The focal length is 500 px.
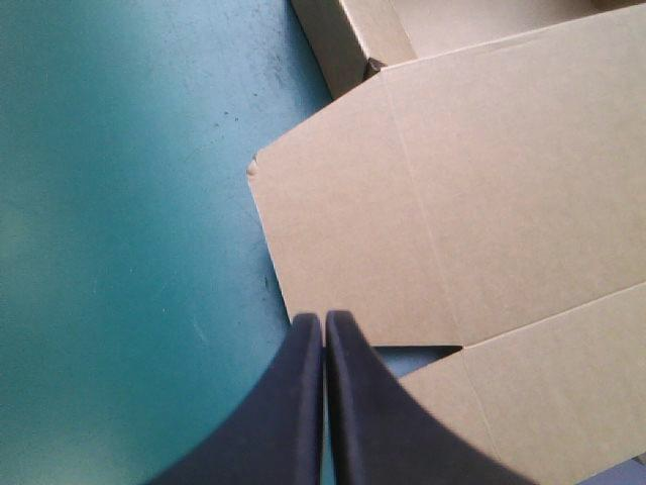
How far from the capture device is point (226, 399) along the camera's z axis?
12.86 inches

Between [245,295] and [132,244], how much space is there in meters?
0.093

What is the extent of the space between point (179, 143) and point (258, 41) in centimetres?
12.3

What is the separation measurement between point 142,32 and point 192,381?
30.5cm

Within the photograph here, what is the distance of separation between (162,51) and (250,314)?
24.9cm

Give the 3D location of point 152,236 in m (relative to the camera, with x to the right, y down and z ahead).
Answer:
(-0.123, 0.014, 0.370)

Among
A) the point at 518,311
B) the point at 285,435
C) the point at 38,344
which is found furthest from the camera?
the point at 38,344

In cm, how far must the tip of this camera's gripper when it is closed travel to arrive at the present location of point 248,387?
23.0

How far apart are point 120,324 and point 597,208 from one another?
0.299 metres

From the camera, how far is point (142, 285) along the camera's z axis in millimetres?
355

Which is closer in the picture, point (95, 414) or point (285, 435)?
point (285, 435)

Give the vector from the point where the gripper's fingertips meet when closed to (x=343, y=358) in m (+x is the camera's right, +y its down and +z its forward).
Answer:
(0.003, -0.005, -0.027)

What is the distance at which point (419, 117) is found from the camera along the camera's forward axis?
0.847 ft

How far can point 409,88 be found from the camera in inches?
10.27

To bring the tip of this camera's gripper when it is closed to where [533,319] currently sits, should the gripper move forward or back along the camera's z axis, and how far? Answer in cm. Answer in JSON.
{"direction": "forward", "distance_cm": 12.2}

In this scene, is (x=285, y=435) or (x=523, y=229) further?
(x=523, y=229)

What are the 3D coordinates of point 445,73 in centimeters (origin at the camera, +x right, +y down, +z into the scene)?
(6.6, -7.5, 26.1)

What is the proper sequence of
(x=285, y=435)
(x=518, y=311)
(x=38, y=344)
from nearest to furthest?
(x=285, y=435) < (x=518, y=311) < (x=38, y=344)

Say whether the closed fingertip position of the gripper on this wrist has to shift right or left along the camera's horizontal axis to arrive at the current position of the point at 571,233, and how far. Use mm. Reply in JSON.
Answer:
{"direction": "right", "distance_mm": 122}

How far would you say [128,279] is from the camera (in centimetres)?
35.6

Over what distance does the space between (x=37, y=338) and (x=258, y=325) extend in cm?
14.7

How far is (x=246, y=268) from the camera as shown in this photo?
362mm

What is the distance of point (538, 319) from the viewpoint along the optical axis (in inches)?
9.53

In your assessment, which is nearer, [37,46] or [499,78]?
[499,78]

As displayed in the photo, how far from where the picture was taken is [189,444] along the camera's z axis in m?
0.317

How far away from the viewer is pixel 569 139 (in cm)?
25.4

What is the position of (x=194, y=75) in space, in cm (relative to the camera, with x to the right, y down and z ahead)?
(-10.7, -12.2, 43.1)
